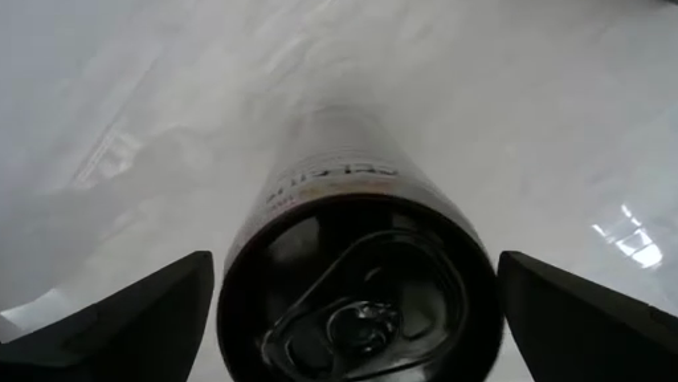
> At what distance from the camera does the point at x=21, y=196 appear?
Around 22.9 cm
> Tell me whether the point at x=581, y=346 is closer to the camera than the point at x=668, y=304. (Y/N)
Y
> I need to know: is the point at x=339, y=196 over 13 cm from the camera? (Y/N)
N
> What's the range from the camera to the point at x=482, y=133?
Around 22.9 cm
